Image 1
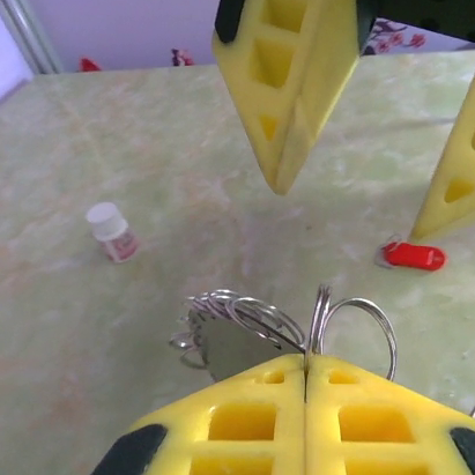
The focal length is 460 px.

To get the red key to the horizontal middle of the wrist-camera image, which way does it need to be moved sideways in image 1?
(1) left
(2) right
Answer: 1
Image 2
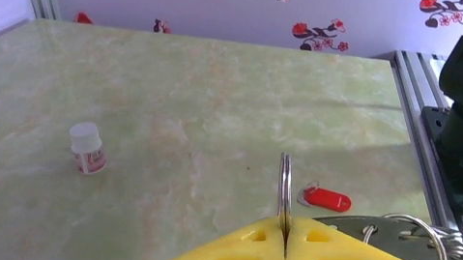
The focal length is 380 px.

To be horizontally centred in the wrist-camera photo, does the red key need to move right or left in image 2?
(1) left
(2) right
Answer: 1
